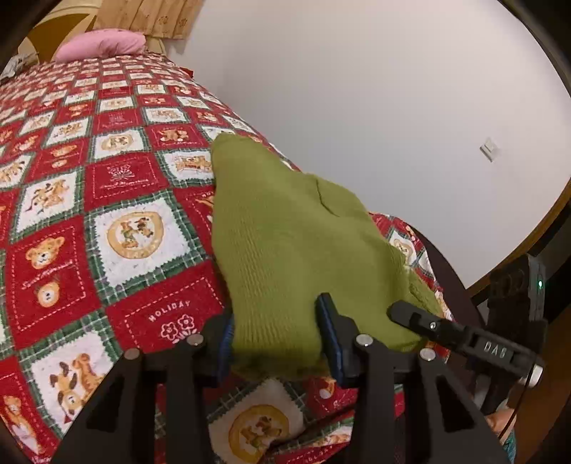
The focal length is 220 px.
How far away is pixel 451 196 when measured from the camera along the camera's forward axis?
2.474 feet

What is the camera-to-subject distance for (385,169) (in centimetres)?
95.5

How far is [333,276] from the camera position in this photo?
154 mm

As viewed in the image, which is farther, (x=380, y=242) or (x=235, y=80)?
(x=235, y=80)

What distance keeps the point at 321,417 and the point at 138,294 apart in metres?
0.153

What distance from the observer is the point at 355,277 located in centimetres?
16.5

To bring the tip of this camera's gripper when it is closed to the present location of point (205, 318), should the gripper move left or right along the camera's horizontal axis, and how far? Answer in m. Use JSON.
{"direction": "left", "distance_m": 0.046}

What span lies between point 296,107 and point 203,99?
0.894m

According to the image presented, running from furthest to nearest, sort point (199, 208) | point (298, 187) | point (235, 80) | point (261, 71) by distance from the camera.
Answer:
point (235, 80) > point (261, 71) > point (298, 187) > point (199, 208)

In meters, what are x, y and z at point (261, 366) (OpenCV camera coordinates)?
(-0.008, 0.058, 0.094)

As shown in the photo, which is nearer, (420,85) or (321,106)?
(420,85)

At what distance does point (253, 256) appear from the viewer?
0.404ft

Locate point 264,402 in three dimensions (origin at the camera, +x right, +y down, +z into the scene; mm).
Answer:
(-9, 99, 113)

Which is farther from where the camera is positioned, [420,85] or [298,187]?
[420,85]

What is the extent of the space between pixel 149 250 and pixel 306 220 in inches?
4.81

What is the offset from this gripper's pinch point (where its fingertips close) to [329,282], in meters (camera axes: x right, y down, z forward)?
(0.035, -0.010, 0.016)

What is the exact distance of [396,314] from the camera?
0.149 meters

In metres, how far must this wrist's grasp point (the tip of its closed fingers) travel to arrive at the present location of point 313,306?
0.026

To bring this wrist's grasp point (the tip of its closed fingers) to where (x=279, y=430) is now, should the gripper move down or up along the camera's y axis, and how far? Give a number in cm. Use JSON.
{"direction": "down", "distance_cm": 8.5}

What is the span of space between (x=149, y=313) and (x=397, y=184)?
1.108 metres

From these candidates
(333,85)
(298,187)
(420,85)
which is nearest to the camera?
(298,187)

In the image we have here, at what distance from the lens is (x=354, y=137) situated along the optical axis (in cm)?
100.8

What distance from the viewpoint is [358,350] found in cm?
7.6

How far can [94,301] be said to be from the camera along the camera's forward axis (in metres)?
0.097

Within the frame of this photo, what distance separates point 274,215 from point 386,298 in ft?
0.375

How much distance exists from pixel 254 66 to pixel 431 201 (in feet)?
4.988

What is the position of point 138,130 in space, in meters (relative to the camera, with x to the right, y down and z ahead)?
(-0.225, -0.186, 0.264)
